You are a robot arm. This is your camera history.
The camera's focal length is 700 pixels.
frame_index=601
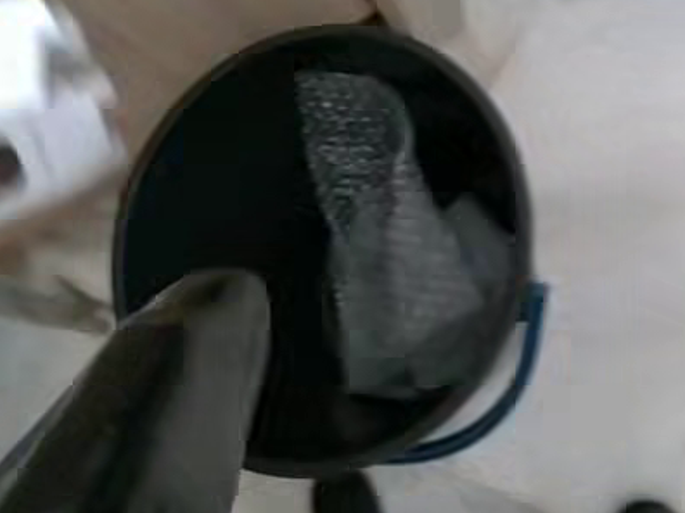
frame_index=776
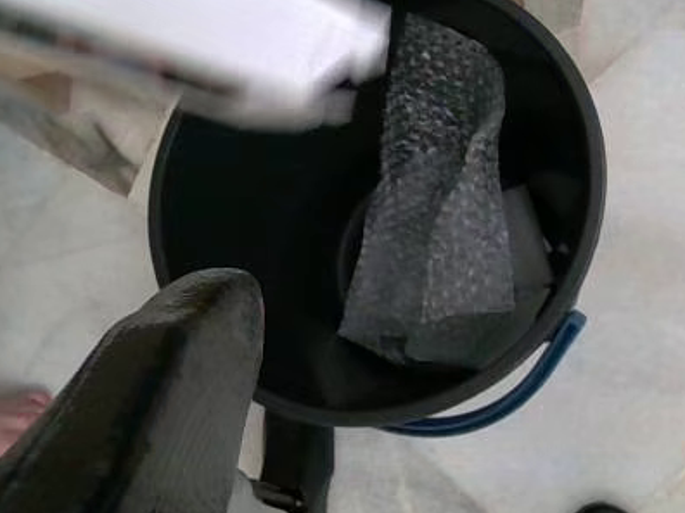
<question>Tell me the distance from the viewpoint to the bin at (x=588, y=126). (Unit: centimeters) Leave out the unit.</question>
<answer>38.4</answer>
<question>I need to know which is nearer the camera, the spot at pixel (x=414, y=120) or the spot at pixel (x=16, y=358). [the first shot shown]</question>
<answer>spot at pixel (x=414, y=120)</answer>
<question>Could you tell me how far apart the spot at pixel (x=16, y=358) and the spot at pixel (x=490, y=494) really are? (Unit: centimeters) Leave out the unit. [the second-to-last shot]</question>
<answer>61.2</answer>
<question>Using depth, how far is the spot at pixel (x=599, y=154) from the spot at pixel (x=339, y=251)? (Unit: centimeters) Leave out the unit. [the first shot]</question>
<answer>26.5</answer>
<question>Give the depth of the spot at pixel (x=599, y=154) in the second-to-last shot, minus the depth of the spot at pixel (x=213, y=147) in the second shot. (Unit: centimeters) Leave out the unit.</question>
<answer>13.8</answer>
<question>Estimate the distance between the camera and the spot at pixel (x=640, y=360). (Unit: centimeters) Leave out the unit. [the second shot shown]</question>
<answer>59.5</answer>
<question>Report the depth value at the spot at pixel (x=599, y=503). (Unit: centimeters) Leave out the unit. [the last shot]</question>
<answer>58.5</answer>
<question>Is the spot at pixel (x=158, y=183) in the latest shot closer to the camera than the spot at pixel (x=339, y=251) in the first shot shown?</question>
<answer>yes</answer>
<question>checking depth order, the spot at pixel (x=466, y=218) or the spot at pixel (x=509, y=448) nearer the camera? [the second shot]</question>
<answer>spot at pixel (x=466, y=218)</answer>
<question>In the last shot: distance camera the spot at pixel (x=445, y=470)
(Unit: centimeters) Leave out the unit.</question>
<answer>63.4</answer>
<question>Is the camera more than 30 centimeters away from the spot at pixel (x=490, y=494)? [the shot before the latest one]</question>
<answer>yes</answer>
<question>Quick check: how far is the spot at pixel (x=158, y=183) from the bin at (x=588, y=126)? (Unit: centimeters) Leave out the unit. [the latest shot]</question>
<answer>27.3</answer>
